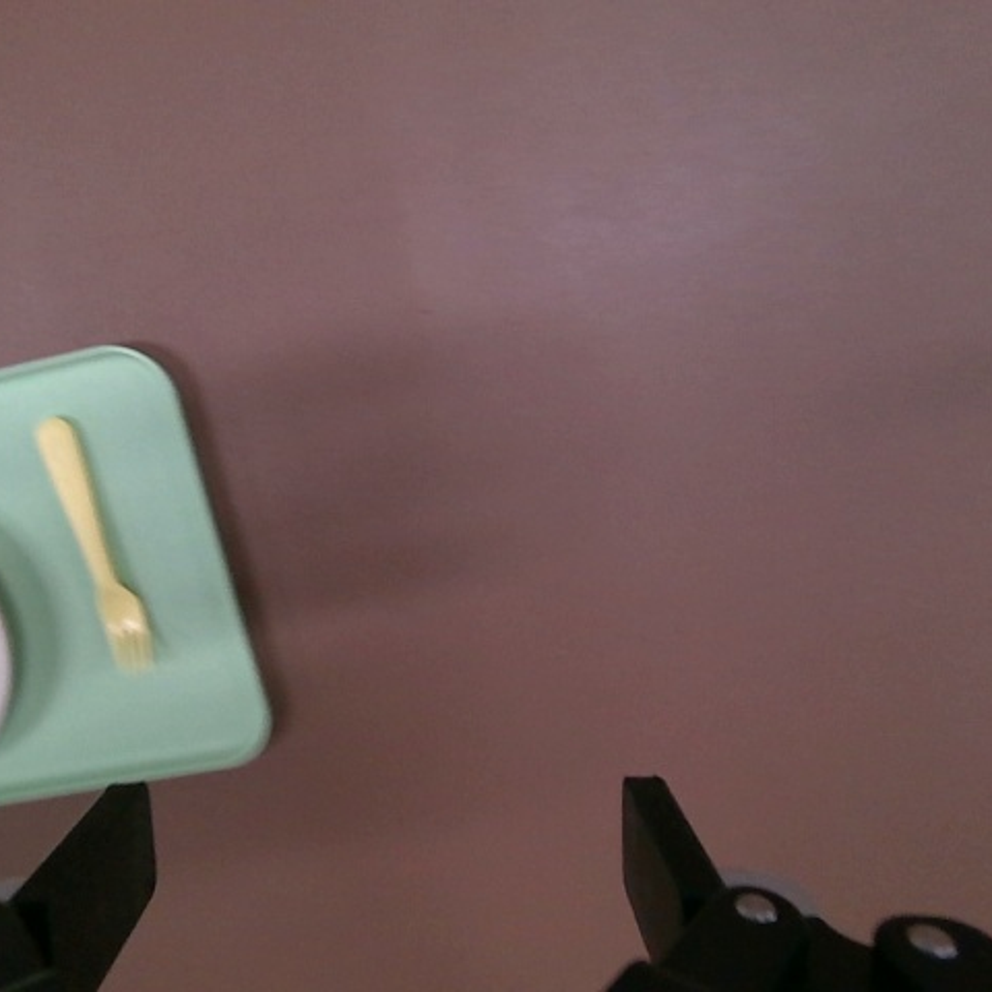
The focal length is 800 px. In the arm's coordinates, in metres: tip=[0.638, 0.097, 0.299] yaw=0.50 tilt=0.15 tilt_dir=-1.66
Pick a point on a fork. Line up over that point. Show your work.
Fork: pixel (120, 610)
Where the gripper would land: (460, 478)
Error right in the picture ≈ -0.207 m
Error up in the picture ≈ -0.082 m
Picture right, in the arm's axes = (cos(yaw), sin(yaw)) = (cos(0.50), sin(0.50)) = (0.878, 0.479)
Picture up, in the arm's axes = (-sin(yaw), cos(yaw)) = (-0.479, 0.878)
Move = error right × picture right + error up × picture up = -0.207 × (0.878, 0.479) + (-0.082) × (-0.479, 0.878) = (-0.142, -0.171) m
Target = tip + move = (0.638, 0.097) + (-0.142, -0.171) = (0.496, -0.074) m
Distance to move = √((-0.142)² + (-0.171)²) = 0.222 m
Already lined up (within 0.02 m)? 0.222 ≥ 0.02, so no
